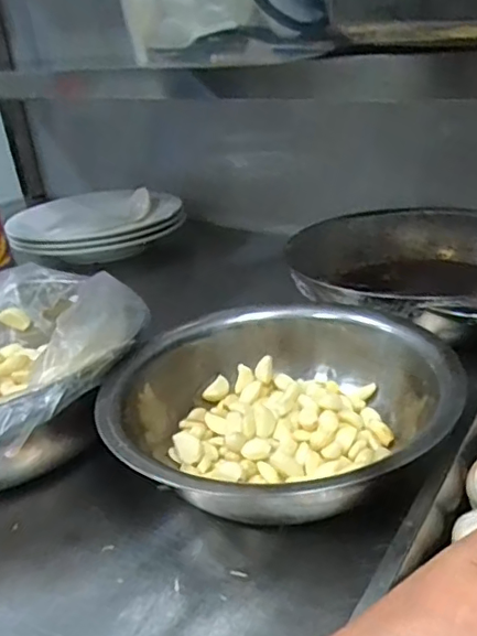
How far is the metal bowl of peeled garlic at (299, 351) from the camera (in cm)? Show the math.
Opposite edges: (94, 403), (465, 403)
Physical size ≈ 30.6 cm
Size in pixels = 465 − 94 = 371 px
Focal length ≈ 620 px
Depth = focal length × physical size ÷ size in pixels = 620 × 30.6 ÷ 371 = 51.1 cm
